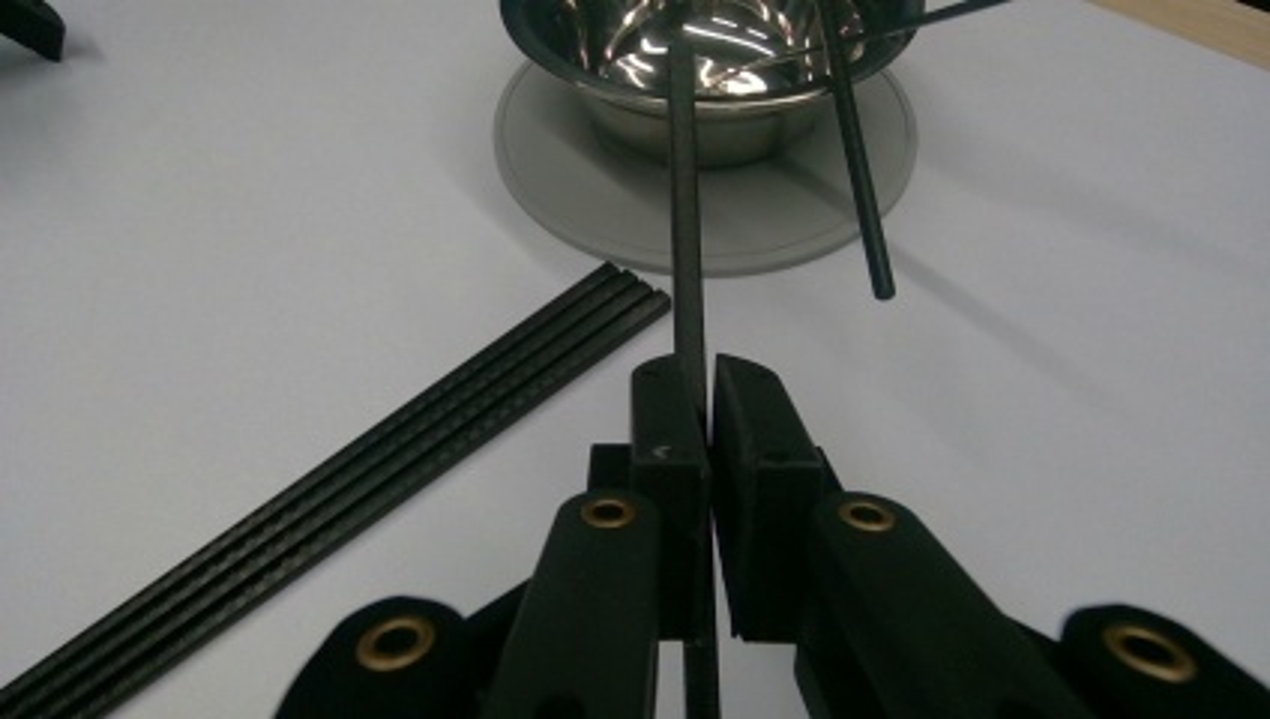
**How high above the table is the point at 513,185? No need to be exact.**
Its height is 0mm.

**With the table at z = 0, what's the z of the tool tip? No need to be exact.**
The tips are 66mm up.

